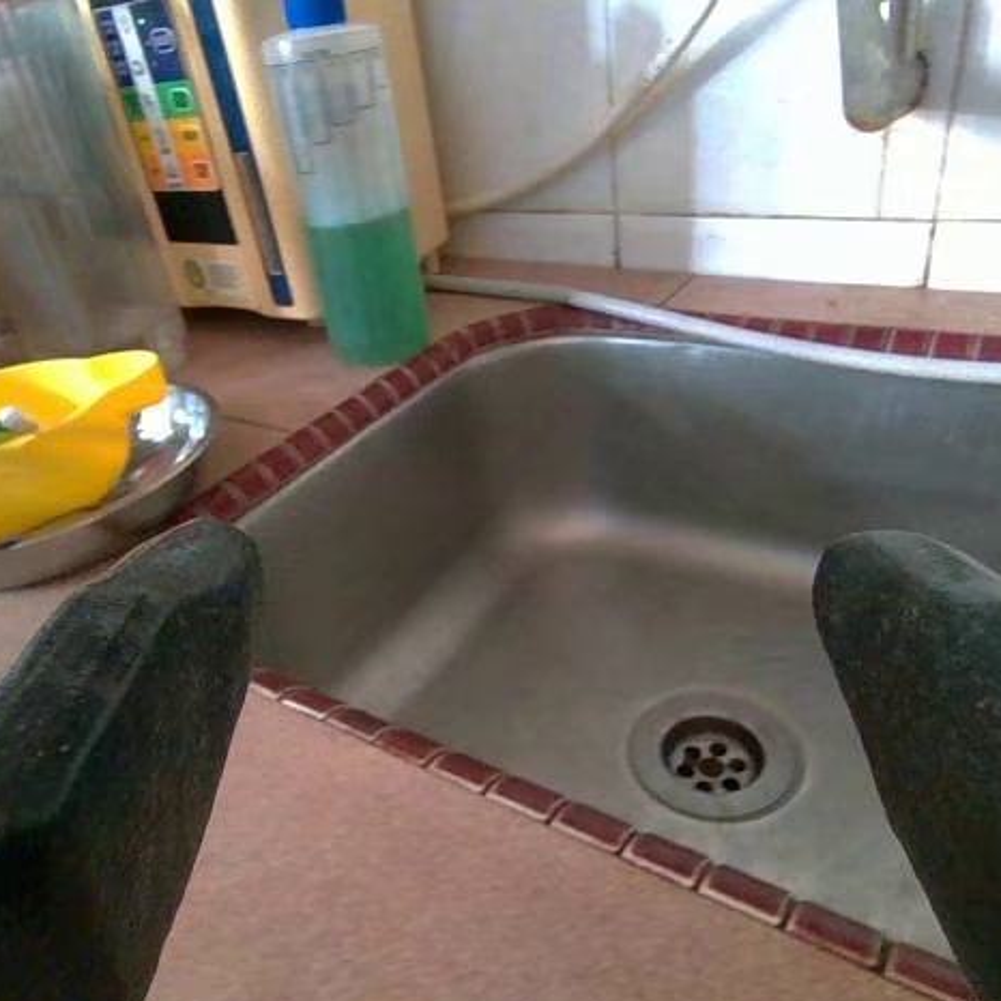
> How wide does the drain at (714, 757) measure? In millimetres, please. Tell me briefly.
The drain at (714, 757) measures 83 millimetres across.
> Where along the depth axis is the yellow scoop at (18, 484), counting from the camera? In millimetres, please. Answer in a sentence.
The z-distance from the camera to the yellow scoop at (18, 484) is 338 millimetres.
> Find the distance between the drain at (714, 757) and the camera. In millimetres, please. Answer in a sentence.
The distance between the lens and the drain at (714, 757) is 439 millimetres.
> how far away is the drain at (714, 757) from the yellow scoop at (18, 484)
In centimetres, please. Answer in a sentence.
The segment joining the yellow scoop at (18, 484) and the drain at (714, 757) has a length of 35 centimetres.
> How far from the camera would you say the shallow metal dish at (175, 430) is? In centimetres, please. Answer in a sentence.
Seen from the camera, the shallow metal dish at (175, 430) lies at a depth of 39 centimetres.
